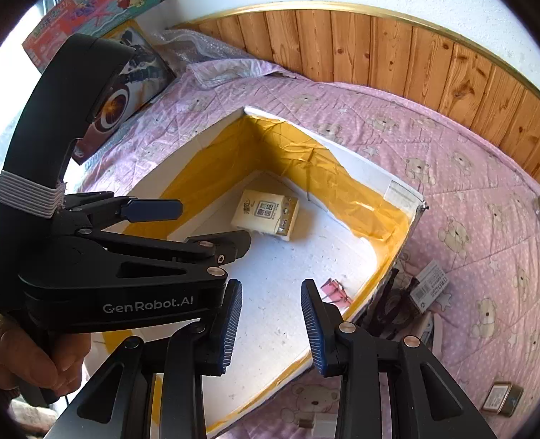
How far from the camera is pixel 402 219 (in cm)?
17.0

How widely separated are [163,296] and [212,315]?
2.4cm

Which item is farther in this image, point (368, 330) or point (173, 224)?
point (173, 224)

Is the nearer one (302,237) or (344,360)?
(344,360)

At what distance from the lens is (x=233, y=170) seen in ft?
0.98

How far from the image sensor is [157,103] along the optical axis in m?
0.53

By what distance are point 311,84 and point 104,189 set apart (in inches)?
22.65

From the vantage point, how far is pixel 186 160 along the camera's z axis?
0.775 ft

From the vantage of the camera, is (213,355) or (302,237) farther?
(302,237)

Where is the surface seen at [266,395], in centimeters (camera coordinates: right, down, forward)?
(-0.2, 9.4, 9.1)

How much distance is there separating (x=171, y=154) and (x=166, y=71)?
2.019ft

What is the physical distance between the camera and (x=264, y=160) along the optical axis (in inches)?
12.07

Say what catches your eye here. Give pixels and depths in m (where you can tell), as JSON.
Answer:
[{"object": "small pink clip", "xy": [334, 291], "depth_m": 0.201}, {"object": "small tin", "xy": [502, 399]}, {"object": "white barcoded packet", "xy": [430, 286], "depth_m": 0.192}]

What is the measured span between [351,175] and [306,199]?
10.8cm

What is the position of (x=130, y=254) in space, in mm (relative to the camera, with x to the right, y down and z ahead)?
(-57, 14, 76)

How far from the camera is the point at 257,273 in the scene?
10.16 inches

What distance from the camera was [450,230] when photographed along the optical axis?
238 mm

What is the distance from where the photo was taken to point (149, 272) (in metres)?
0.07
